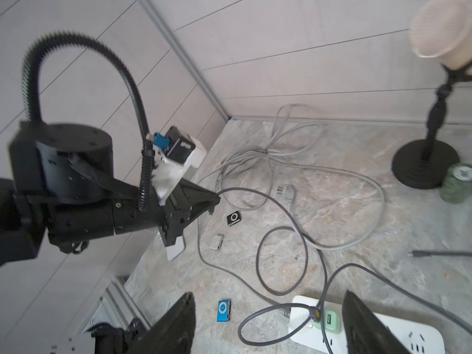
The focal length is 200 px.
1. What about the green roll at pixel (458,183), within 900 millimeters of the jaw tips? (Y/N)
Y
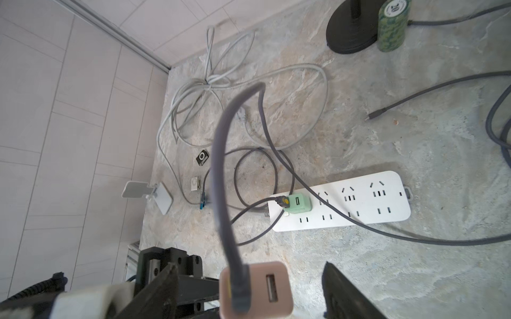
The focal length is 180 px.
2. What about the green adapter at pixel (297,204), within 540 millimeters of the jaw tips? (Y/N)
Y
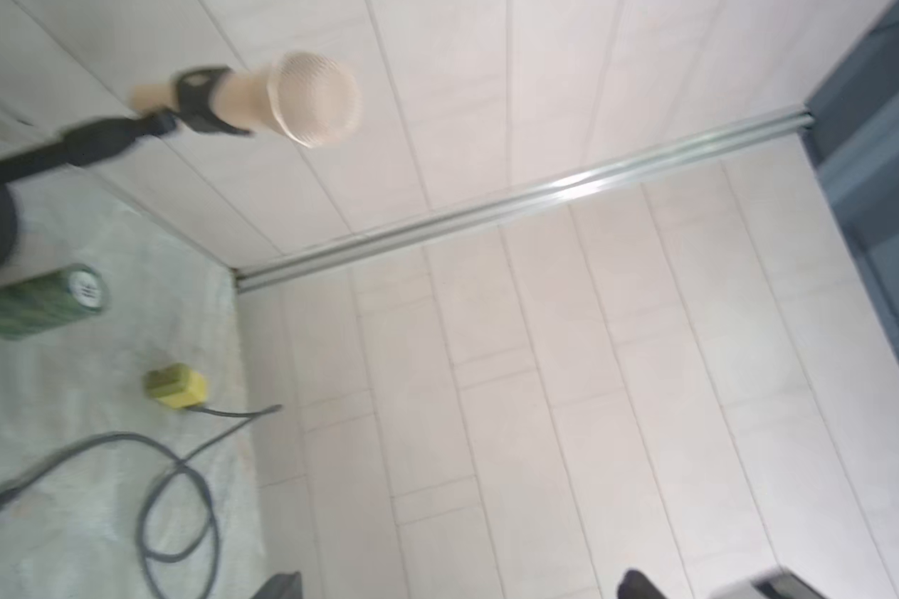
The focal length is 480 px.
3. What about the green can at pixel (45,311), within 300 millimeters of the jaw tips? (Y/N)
N
